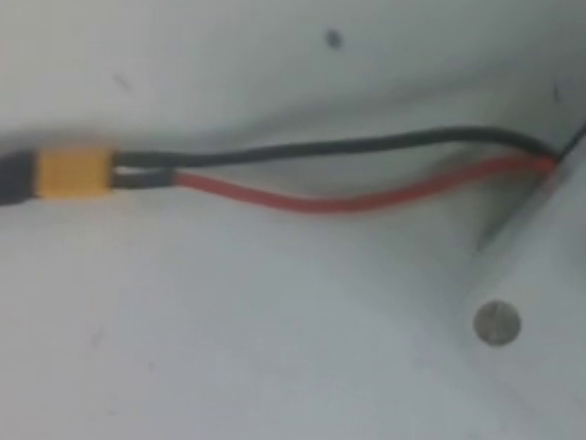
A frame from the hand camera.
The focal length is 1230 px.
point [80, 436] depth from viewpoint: 287 mm.
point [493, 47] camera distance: 258 mm.
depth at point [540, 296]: 194 mm.
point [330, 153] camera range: 267 mm.
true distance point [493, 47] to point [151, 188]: 81 mm.
